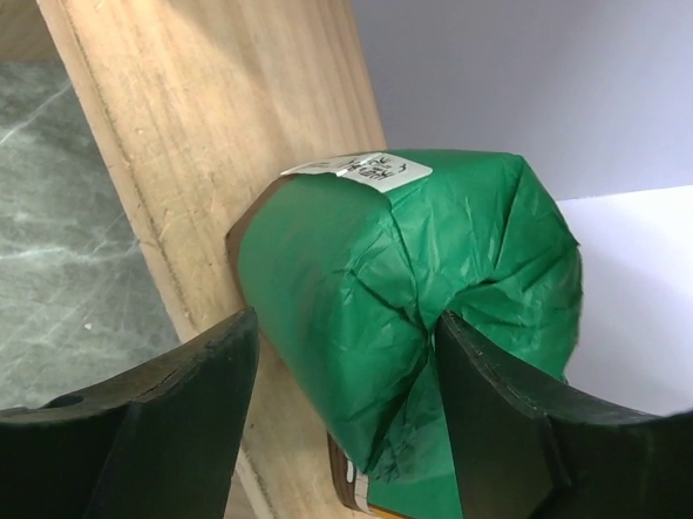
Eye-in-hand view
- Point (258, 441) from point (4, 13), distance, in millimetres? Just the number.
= 273
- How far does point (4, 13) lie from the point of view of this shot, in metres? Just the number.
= 0.262
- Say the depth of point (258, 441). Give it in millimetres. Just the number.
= 228
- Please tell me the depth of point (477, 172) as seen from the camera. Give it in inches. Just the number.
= 5.7
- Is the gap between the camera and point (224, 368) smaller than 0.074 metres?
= no
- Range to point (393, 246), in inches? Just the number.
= 5.1
